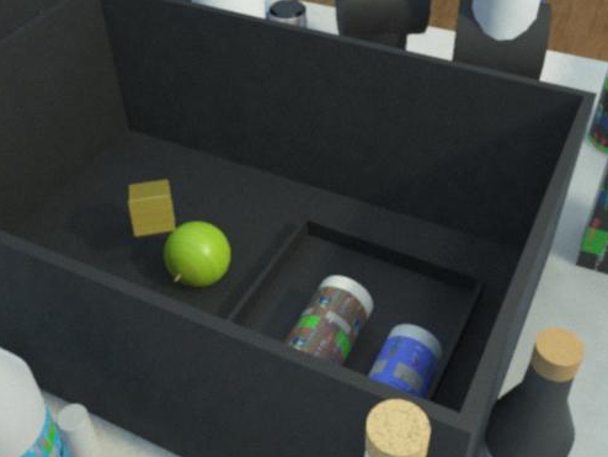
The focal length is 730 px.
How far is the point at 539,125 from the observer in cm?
73.0

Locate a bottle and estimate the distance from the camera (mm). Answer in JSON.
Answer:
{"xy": [529, 430], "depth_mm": 501}

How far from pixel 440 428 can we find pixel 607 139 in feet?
2.114

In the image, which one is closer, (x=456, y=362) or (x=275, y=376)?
(x=275, y=376)

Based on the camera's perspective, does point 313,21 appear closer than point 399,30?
No

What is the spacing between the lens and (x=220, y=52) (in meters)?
0.861

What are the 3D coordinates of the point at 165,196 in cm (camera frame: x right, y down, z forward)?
(-14.7, -3.4, 77.4)

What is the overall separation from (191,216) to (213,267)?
0.468 ft

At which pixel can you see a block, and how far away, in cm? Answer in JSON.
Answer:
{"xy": [150, 207], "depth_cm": 77.6}

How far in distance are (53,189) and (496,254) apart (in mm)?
553

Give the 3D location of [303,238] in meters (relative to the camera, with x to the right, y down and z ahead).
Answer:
(-0.001, 0.012, 0.858)

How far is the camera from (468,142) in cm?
78.2

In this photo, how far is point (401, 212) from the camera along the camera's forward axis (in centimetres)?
89.3

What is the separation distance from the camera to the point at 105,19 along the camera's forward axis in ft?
2.998

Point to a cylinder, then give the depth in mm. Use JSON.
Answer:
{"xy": [78, 432], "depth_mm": 633}

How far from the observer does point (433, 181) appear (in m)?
0.839

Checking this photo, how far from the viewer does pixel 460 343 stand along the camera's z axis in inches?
29.61

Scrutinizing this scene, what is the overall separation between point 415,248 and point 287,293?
0.538 ft

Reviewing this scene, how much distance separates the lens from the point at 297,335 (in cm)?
69.0
